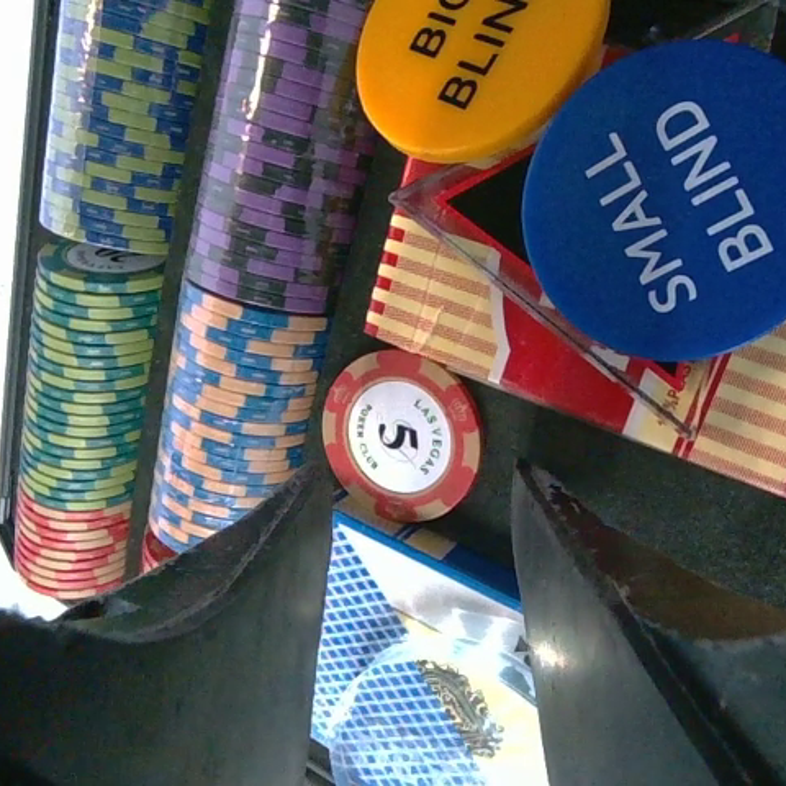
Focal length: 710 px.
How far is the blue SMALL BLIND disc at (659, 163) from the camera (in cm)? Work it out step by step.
Real size ≈ 4.8 cm
Edge pixels: (596, 76), (777, 325)
Size in the image = √((777 − 596)² + (325 − 76)²) = 308 px
Distance from the camera = focal length × real size ÷ size in the image = 710 × 4.8 ÷ 308 = 11.1 cm
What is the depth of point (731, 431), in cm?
12.4
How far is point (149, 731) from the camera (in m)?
0.06
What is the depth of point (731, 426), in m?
0.12
